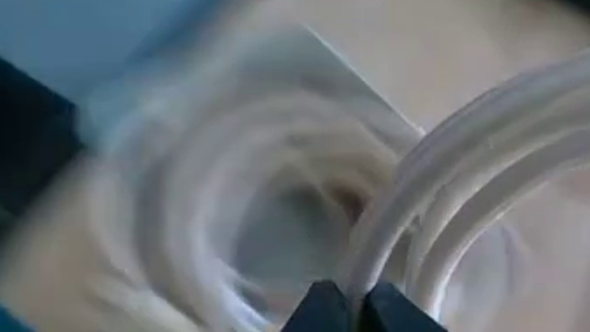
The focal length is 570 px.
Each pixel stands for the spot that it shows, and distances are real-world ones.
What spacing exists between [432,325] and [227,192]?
235mm

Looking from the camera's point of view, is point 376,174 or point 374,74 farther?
point 374,74

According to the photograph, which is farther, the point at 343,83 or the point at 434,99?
the point at 434,99

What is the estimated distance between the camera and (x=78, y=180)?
34.9 cm

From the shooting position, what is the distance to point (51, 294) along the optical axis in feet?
1.025

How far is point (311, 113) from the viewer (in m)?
0.321

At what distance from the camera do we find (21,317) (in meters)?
0.306

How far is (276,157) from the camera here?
12.59 inches

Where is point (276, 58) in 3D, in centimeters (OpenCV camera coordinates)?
(-1.0, -5.9, 32.1)

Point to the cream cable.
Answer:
(575, 118)

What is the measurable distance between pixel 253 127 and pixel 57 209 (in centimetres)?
12.9

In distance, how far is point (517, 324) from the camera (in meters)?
0.335

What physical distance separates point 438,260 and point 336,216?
8.60 inches

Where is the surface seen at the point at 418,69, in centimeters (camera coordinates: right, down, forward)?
(9.2, -7.1, 42.7)

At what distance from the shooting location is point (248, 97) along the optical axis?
12.61 inches

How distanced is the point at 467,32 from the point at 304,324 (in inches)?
16.21

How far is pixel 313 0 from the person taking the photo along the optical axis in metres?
0.448
